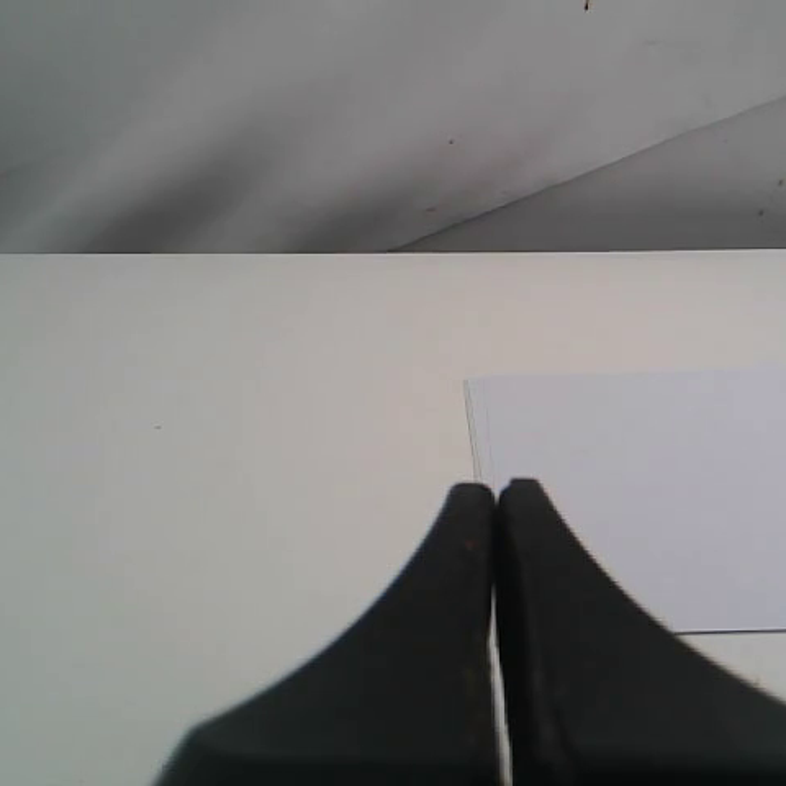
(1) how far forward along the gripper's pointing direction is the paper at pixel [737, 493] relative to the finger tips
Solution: approx. 30.3 centimetres
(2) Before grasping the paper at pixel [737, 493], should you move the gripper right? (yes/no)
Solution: yes
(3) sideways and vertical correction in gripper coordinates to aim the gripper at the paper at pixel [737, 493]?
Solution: right: 14.0 centimetres, down: 16.3 centimetres
